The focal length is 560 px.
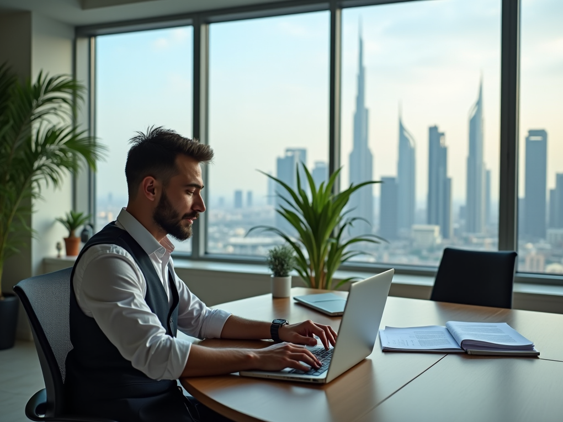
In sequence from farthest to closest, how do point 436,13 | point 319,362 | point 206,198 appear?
point 206,198 > point 436,13 > point 319,362

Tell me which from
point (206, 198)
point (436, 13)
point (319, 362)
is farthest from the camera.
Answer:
point (206, 198)

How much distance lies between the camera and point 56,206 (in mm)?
5250

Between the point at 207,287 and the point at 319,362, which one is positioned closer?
the point at 319,362

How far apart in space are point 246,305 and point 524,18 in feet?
9.51

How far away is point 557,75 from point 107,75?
13.0 ft

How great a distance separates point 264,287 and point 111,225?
2740 millimetres

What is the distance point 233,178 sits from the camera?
4891mm

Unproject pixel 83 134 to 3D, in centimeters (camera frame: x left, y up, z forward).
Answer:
(193, 75, 549)

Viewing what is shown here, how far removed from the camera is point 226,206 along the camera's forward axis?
4926mm

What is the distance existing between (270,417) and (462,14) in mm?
3668

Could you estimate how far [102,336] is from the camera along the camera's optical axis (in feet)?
4.85

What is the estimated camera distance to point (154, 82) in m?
5.21

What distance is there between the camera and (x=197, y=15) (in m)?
4.90

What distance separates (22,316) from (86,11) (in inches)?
109

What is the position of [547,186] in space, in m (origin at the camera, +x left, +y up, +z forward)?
(-1.80, 0.17, 3.81)

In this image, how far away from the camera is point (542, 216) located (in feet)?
12.6

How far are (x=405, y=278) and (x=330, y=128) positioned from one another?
1301 millimetres

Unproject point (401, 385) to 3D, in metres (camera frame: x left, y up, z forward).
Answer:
(-0.31, -0.44, 1.43)

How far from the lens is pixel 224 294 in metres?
4.51

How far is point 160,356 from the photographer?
1421 mm

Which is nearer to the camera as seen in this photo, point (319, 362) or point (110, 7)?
point (319, 362)
